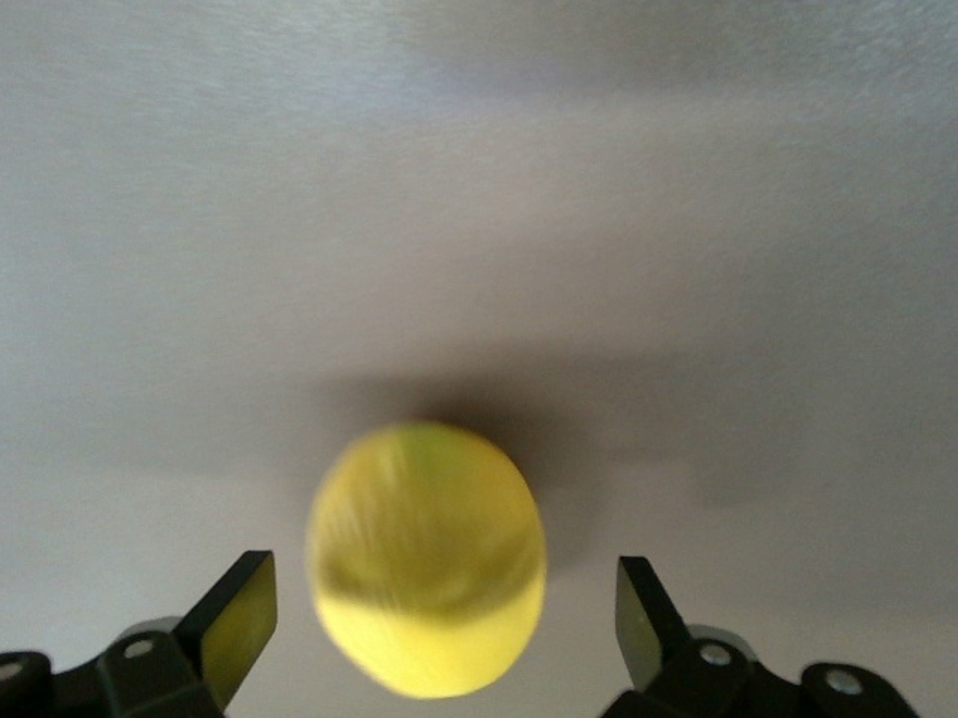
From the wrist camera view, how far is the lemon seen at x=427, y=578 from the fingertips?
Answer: 0.036 metres
